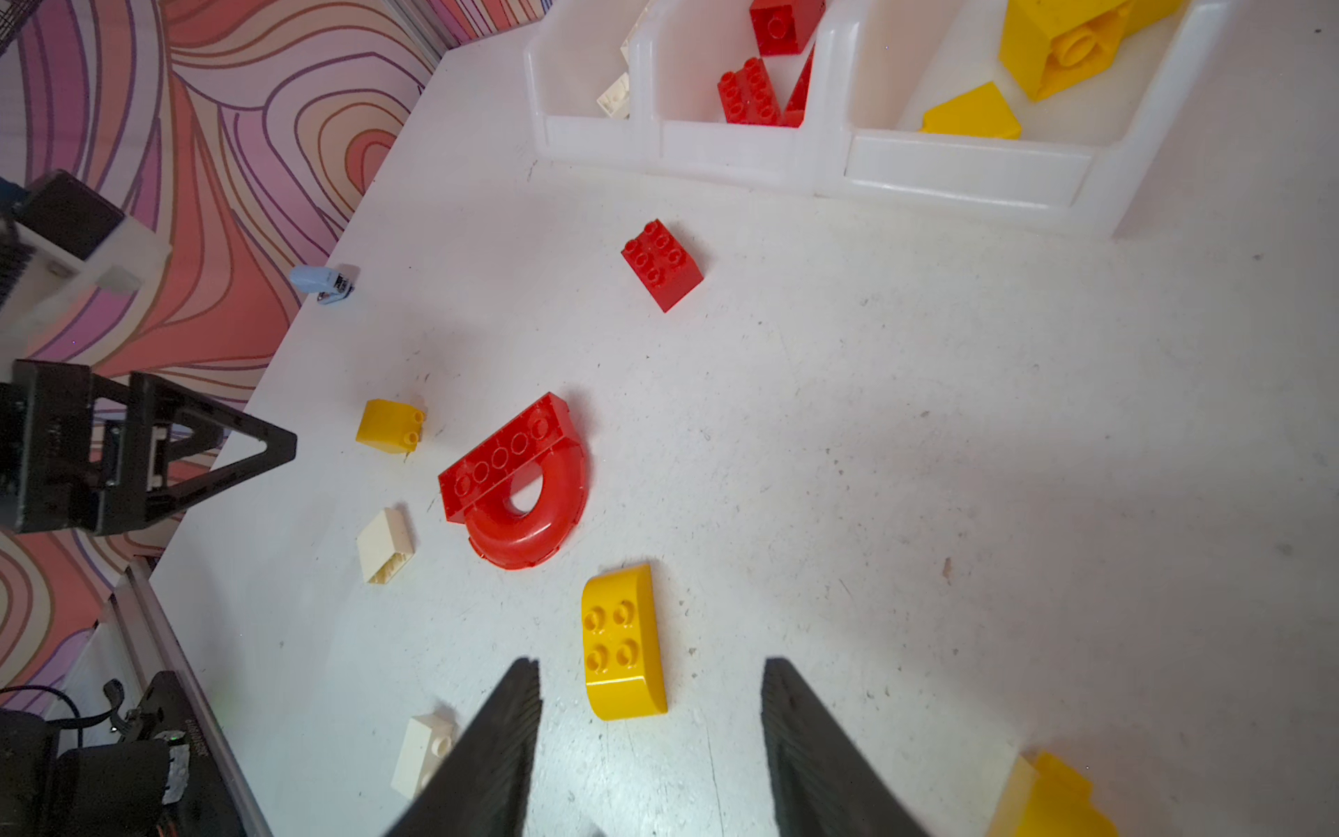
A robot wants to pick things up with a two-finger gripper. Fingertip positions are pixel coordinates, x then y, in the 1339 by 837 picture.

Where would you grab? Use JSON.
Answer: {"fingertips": [[633, 299], [697, 241]]}

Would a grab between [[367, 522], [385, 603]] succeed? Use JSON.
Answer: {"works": true}

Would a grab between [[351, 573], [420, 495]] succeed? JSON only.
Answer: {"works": true}

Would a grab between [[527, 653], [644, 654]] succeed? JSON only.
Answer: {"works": false, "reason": "finger_hits_object"}

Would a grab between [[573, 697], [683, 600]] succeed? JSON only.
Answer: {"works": true}

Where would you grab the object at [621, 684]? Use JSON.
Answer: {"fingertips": [[581, 649], [676, 631]]}

